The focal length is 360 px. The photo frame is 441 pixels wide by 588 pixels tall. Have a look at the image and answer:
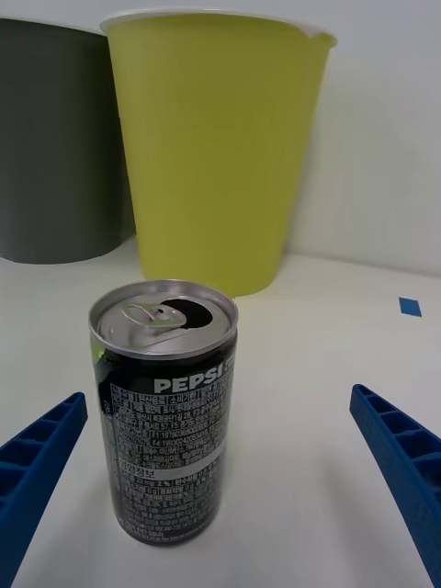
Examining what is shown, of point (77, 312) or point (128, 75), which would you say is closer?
point (128, 75)

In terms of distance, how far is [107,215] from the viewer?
0.440 m

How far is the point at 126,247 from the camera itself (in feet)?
1.579

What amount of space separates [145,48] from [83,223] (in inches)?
8.31

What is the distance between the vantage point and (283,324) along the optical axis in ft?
1.060

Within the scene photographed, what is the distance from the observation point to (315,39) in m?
0.270

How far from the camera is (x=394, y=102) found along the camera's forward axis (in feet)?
1.276

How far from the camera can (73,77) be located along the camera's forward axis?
13.24 inches

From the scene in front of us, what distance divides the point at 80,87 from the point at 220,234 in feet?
0.654

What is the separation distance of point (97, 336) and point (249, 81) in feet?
0.776

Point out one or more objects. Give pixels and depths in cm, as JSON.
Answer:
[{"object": "can", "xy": [170, 404], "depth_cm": 11.3}]

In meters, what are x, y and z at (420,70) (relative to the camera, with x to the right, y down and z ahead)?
(0.212, -0.236, 0.371)

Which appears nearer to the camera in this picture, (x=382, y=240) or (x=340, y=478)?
(x=340, y=478)

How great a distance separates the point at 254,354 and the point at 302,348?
42 mm

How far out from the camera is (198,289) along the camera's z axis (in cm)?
14.1

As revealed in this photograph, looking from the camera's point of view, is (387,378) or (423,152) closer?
(387,378)

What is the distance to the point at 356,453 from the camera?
20.1cm

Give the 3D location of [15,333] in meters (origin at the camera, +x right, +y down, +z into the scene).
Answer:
(-0.161, 0.030, 0.286)
